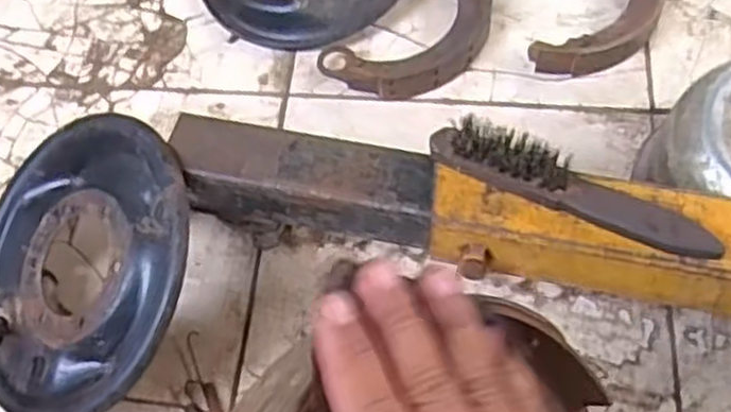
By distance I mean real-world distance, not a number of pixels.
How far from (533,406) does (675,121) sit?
51.7 cm

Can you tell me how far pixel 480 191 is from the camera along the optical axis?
25.43 inches

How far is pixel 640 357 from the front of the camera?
74.1cm

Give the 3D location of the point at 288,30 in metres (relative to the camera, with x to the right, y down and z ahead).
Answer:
(-0.089, -0.201, 0.927)

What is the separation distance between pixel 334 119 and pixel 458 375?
61.8 centimetres

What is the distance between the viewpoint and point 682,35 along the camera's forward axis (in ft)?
2.982

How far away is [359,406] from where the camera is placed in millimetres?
260

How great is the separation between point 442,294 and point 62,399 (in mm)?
495

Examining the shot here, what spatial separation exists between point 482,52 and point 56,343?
541mm

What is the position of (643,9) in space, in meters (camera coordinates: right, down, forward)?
(0.310, -0.219, 0.894)

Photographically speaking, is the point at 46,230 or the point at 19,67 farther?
the point at 19,67

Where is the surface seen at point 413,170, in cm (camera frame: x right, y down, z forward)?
(4.0, -2.9, 66.4)

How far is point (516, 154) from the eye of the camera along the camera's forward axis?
2.013ft

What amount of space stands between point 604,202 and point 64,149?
0.486 metres

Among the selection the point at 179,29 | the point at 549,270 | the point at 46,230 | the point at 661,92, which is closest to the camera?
the point at 549,270

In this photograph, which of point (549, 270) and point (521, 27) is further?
point (521, 27)

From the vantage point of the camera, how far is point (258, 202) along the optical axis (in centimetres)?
67.4

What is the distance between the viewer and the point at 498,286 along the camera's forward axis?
30.67 inches

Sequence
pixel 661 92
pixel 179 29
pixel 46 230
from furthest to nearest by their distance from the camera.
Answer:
1. pixel 179 29
2. pixel 661 92
3. pixel 46 230

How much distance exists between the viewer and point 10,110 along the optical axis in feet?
3.030

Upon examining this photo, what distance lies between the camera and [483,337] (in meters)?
0.297

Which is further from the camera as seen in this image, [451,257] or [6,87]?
[6,87]

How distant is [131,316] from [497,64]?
487 mm
